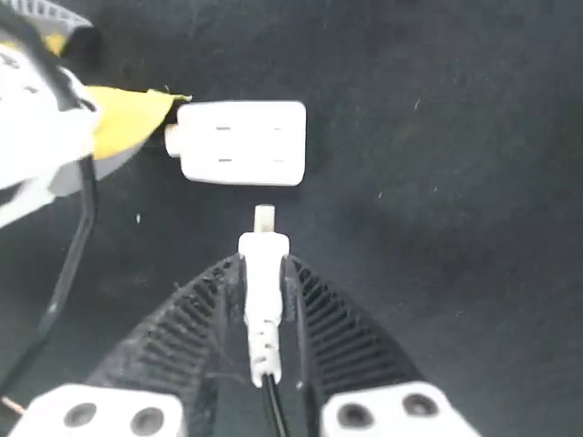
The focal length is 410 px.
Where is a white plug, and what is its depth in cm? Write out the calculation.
Pixel: (264, 248)
Edges: (264, 205), (264, 374)
Span in the image = 374 - 205 = 169 px
Physical span ≈ 5.4 cm
Distance from the camera = focal length × physical span / span in the image = 410 × 5.4 / 169 = 13.1 cm
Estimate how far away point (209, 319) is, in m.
0.099
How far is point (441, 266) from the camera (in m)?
0.190
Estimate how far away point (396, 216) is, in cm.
18.3
